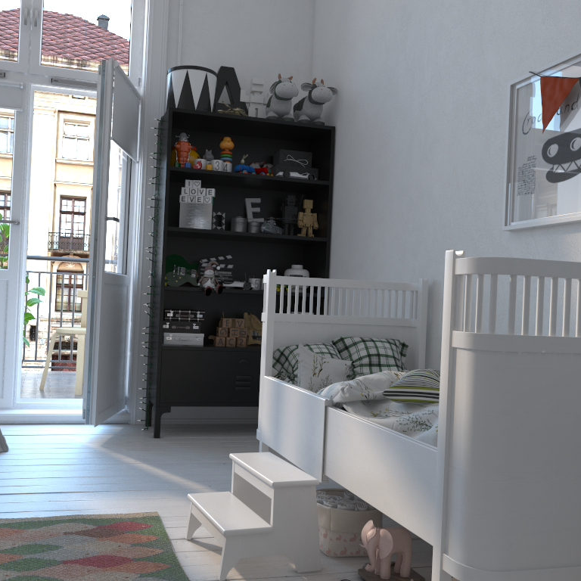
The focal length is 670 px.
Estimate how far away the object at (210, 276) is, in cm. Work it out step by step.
Endpoints: (209, 261), (209, 295)
True span: about 17.6 cm
Span in the image = 295 - 261 = 34 px
Distance = focal length * true span / span in the image = 670 * 17.6 / 34 = 346.8 cm
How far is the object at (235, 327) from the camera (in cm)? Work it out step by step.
Endpoints: (208, 336), (261, 336)
True span: about 29.5 cm
Span in the image = 261 - 208 = 53 px
Distance = focal length * true span / span in the image = 670 * 29.5 / 53 = 372.9 cm
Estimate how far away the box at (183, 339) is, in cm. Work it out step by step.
Endpoints: (163, 338), (203, 339)
True span: about 21.6 cm
Span in the image = sqrt((203 - 163)^2 + (339 - 338)^2) = 40 px
Distance = focal length * true span / span in the image = 670 * 21.6 / 40 = 361.8 cm
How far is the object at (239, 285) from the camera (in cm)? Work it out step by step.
Endpoints: (223, 284), (259, 285)
True span: about 19.2 cm
Span in the image = sqrt((259 - 223)^2 + (285 - 284)^2) = 36 px
Distance = focal length * true span / span in the image = 670 * 19.2 / 36 = 357.3 cm
